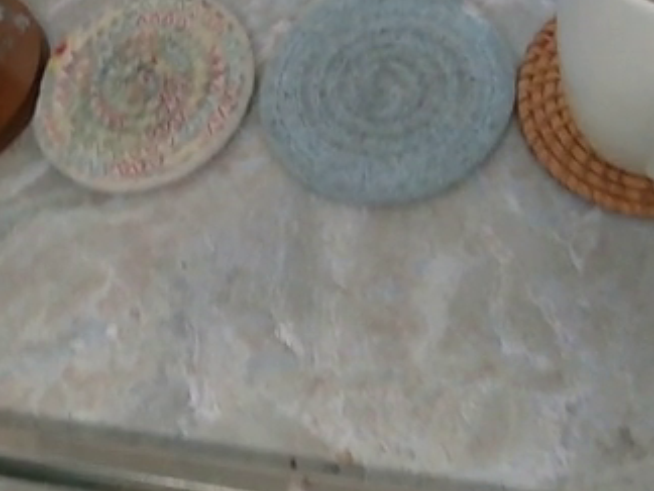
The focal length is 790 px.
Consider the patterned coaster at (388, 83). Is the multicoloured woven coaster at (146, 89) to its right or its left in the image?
Left
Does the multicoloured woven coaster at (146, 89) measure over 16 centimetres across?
No
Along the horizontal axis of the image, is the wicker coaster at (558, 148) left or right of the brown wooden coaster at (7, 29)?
Right
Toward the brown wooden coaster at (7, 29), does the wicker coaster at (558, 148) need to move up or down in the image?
Up
